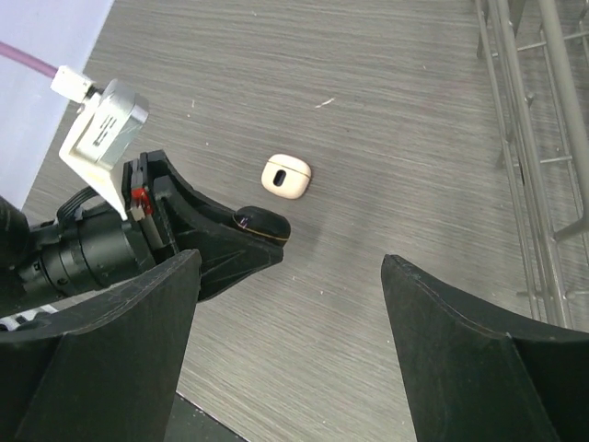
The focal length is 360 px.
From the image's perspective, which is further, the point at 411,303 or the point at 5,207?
the point at 5,207

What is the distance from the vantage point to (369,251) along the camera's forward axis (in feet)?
1.197

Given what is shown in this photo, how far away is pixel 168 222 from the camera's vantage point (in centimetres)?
23.5

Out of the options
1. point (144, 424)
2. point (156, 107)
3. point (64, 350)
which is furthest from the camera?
point (156, 107)

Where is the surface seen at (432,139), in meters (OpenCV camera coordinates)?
(0.138, -0.082, 0.365)

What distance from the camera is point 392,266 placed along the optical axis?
0.136 metres

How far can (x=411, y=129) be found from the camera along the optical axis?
1.229 ft

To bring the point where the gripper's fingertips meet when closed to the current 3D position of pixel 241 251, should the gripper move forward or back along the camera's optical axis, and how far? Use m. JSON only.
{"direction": "forward", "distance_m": 0.131}

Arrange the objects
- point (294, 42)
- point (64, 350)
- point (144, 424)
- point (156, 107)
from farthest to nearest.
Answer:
point (156, 107) > point (294, 42) > point (144, 424) > point (64, 350)

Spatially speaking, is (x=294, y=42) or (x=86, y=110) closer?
(x=86, y=110)

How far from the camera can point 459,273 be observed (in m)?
0.332

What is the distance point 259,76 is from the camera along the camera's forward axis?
0.454m

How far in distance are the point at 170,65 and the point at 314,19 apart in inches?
8.46

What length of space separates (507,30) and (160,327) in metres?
0.239

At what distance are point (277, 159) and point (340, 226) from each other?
10.0cm

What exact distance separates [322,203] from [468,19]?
0.813ft

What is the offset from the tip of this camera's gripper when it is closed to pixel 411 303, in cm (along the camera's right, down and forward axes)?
(3.9, 0.8, -3.6)

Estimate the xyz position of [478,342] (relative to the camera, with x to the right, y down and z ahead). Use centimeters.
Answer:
(3.7, 2.5, 7.2)

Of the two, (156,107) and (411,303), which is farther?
(156,107)

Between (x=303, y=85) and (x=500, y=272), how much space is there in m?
0.293

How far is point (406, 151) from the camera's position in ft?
1.220

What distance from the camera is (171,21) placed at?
1.739 feet

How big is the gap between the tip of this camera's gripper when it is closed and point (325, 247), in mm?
235

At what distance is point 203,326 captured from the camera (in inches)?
16.24

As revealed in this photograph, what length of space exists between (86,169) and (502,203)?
336 millimetres

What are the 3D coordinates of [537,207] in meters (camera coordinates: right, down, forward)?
(0.124, -0.007, 0.182)

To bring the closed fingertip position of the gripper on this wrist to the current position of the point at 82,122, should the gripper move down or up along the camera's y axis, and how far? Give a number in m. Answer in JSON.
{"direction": "up", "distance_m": 0.072}
